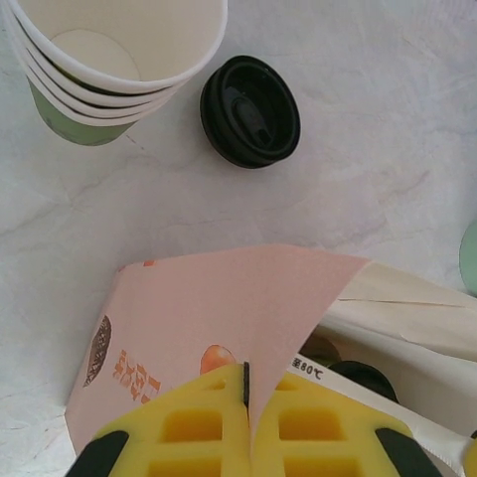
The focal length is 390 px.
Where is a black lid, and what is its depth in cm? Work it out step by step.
Pixel: (250, 123)
Edges: (224, 64), (273, 163)
Size in pixels = sqrt((273 - 224)^2 + (163 - 64)^2) = 110 px
Real size: about 8.5 cm
Depth = focal length * real size / size in pixels = 390 * 8.5 / 110 = 30.1 cm
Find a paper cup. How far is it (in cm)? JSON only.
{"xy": [165, 40], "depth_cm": 21.7}
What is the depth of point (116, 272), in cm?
28.9
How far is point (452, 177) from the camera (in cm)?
48.9
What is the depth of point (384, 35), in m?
0.44
